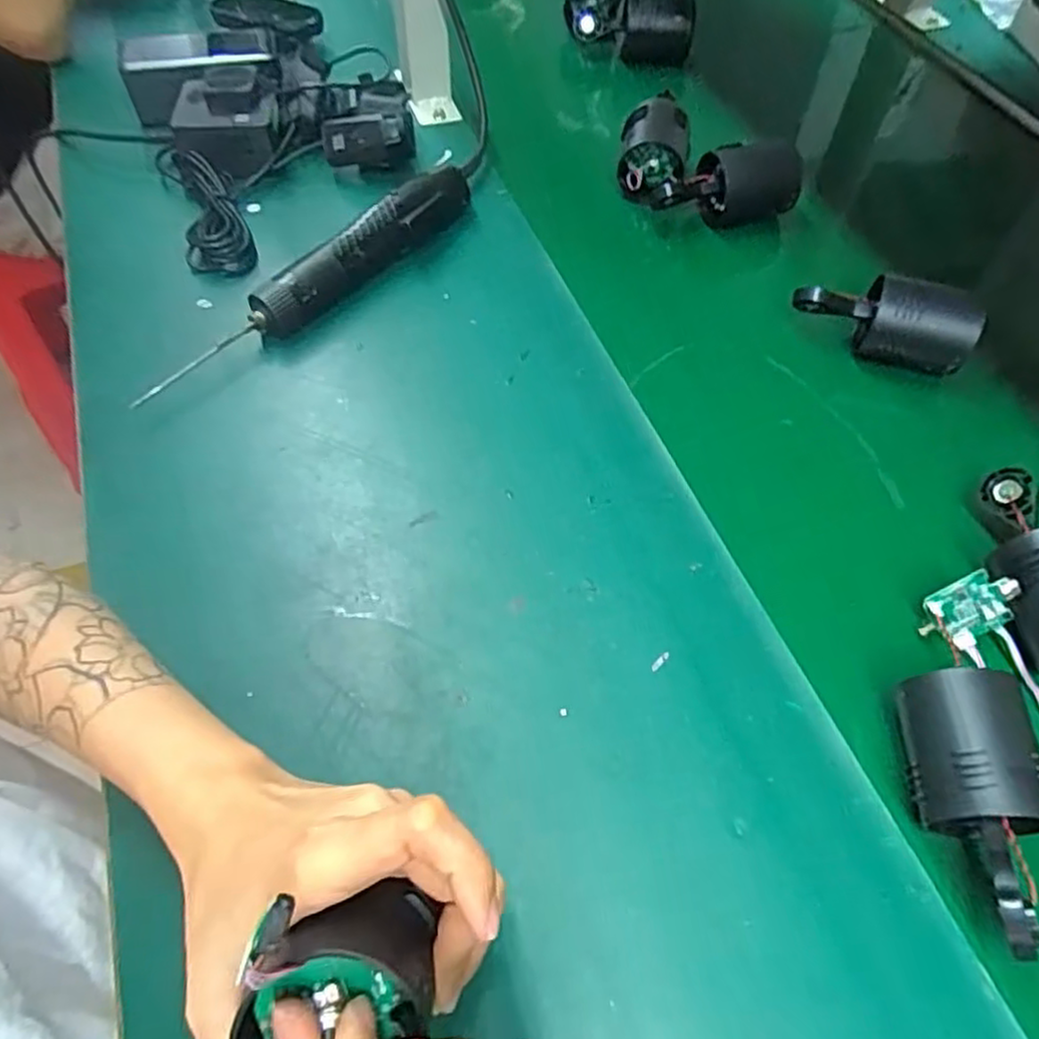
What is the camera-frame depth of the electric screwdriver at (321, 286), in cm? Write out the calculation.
Opposite edges: (134, 408), (467, 175)
True size across the view ≈ 28.2 cm
Size in pixels = √((467 − 134)² + (408 − 175)²) = 406 px
Focal length ≈ 710 px
Depth = focal length × true size / size in pixels = 710 × 28.2 / 406 = 49.3 cm
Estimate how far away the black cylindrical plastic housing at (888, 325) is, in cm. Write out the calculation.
Opposite edges: (791, 298), (980, 339)
True size across the view ≈ 13.1 cm
Size in pixels = √((980 − 791)² + (339 − 298)²) = 193 px
Depth = focal length × true size / size in pixels = 710 × 13.1 / 193 = 48.2 cm
